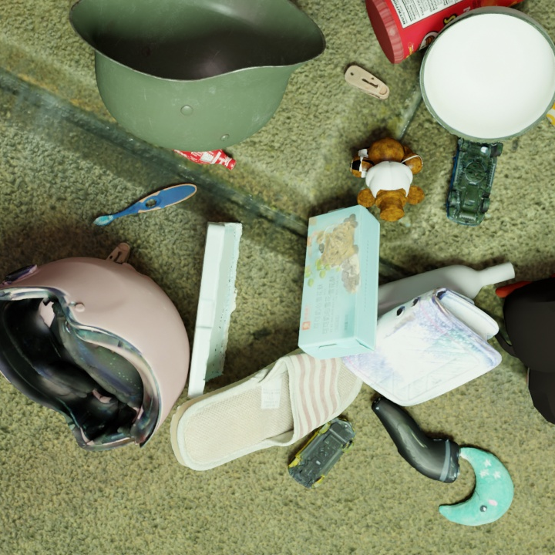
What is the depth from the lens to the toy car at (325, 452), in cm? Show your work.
Edges: (348, 420), (295, 481)
Real size parallel to the image plane ≈ 10.3 cm
Size in pixels = √((348 − 295)² + (481 − 420)²) = 81 px
Focal length ≈ 710 px
Distance from the camera = focal length × real size ÷ size in pixels = 710 × 10.3 ÷ 81 = 90.3 cm
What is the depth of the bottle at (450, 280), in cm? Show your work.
Edges: (378, 297), (514, 273)
Real size parallel to the image plane ≈ 17.1 cm
Size in pixels = √((514 − 378)² + (297 − 273)²) = 138 px
Distance from the camera = focal length × real size ÷ size in pixels = 710 × 17.1 ÷ 138 = 88.0 cm
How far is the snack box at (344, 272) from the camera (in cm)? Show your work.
Edges: (346, 207), (335, 358)
Real size parallel to the image plane ≈ 17.5 cm
Size in pixels = √((346 − 335)² + (358 − 207)²) = 151 px
Distance from the camera = focal length × real size ÷ size in pixels = 710 × 17.5 ÷ 151 = 82.3 cm
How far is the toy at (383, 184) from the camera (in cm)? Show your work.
Edges: (388, 137), (388, 221)
Real size parallel to the image plane ≈ 9.9 cm
Size in pixels = 221 − 137 = 84 px
Distance from the camera = focal length × real size ÷ size in pixels = 710 × 9.9 ÷ 84 = 83.7 cm
